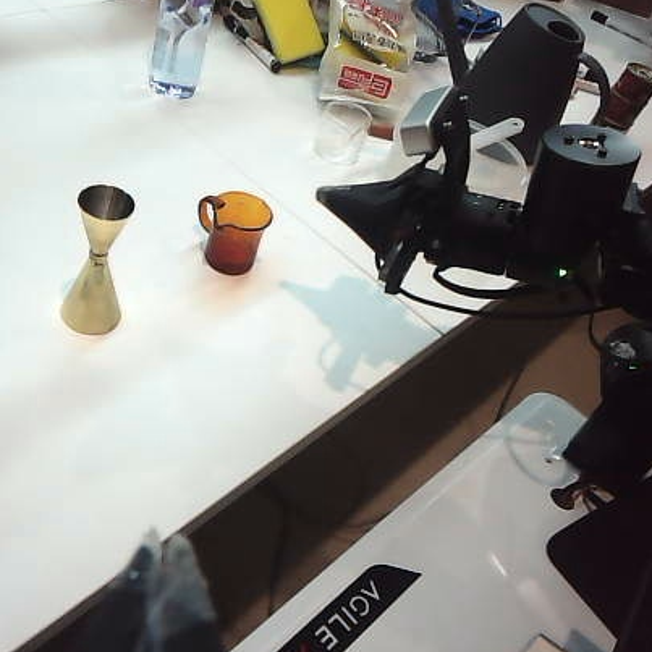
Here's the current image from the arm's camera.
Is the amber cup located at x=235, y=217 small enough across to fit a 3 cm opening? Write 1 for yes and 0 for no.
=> 0
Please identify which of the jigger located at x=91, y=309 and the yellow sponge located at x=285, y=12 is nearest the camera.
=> the jigger
